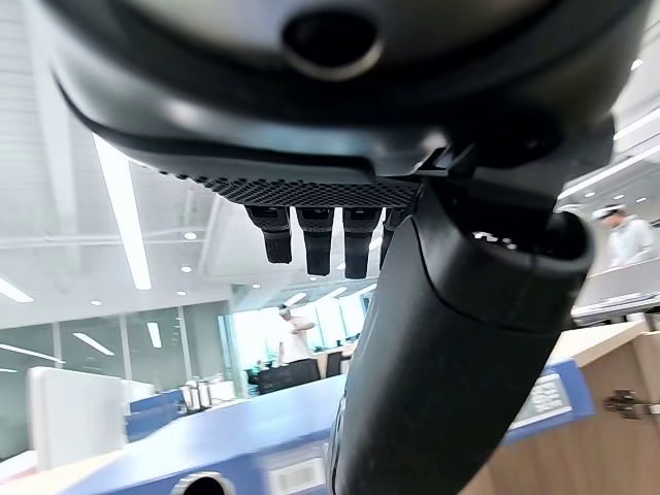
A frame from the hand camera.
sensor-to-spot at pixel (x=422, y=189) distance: 2.7 inches
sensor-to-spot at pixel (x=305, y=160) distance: 2.5 inches
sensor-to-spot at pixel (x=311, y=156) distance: 2.5 inches
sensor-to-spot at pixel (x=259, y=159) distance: 2.5 inches
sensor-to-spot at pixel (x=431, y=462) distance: 2.7 inches
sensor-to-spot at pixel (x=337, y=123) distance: 2.2 inches
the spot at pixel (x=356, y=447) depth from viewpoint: 3.1 inches
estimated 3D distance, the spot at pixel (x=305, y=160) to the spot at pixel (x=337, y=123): 0.5 inches
